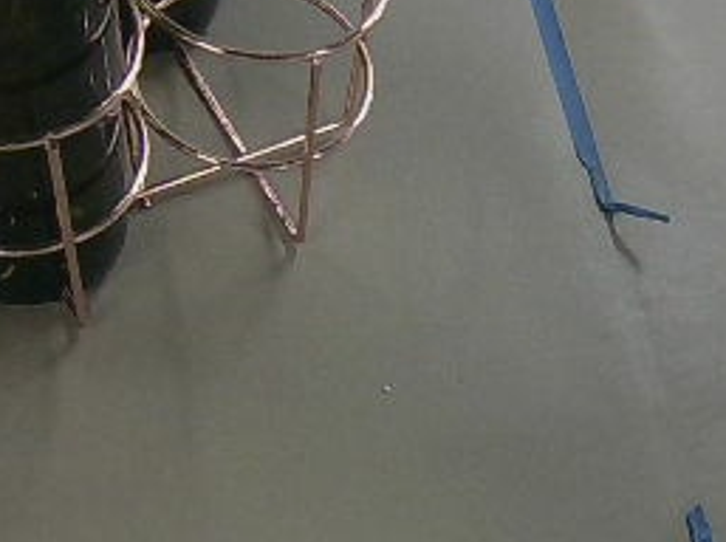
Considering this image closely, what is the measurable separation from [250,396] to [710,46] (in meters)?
0.281

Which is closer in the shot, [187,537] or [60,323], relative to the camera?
[187,537]

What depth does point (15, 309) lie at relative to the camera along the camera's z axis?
49.3cm

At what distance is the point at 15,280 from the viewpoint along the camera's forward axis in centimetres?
47.7

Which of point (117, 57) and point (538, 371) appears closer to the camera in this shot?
point (117, 57)

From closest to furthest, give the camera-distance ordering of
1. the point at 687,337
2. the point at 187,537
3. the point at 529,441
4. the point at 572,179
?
the point at 187,537 → the point at 529,441 → the point at 687,337 → the point at 572,179

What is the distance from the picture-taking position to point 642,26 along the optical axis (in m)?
0.610

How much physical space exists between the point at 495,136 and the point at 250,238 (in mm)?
117

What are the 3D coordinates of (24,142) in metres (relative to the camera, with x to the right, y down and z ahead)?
(-0.097, -0.036, 0.405)

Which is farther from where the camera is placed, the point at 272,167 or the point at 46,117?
the point at 272,167

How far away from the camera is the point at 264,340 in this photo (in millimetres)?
500

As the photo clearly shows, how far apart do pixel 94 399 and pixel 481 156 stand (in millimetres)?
190

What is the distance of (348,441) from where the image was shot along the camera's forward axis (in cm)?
48.2

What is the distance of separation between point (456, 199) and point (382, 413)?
0.342 ft

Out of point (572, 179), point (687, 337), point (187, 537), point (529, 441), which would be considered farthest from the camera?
point (572, 179)

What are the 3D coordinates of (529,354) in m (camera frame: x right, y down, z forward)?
(0.065, 0.032, 0.512)

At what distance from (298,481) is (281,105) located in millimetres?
166

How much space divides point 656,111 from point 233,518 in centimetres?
26.7

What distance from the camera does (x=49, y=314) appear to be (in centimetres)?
49.3

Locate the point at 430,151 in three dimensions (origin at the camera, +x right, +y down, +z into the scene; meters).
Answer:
(0.029, -0.050, 0.556)

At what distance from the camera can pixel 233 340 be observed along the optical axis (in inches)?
19.60

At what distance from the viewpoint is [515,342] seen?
1.686 feet

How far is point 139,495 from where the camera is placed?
0.462 m
